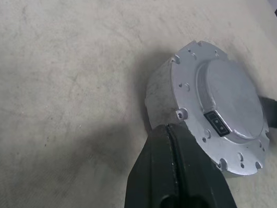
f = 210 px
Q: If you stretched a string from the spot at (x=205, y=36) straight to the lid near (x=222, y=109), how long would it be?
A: ~14.1 centimeters.
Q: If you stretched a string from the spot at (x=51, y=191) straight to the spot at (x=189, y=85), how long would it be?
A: ~9.2 centimeters.
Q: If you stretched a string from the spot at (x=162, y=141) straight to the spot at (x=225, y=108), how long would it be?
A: ~6.8 centimeters.
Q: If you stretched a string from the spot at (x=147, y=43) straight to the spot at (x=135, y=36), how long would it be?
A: ~1.2 centimeters.
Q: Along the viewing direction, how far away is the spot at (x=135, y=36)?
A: ~16.4 centimeters.
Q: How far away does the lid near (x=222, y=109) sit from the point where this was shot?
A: ~12.3 centimeters.
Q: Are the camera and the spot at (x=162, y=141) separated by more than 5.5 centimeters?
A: Yes.
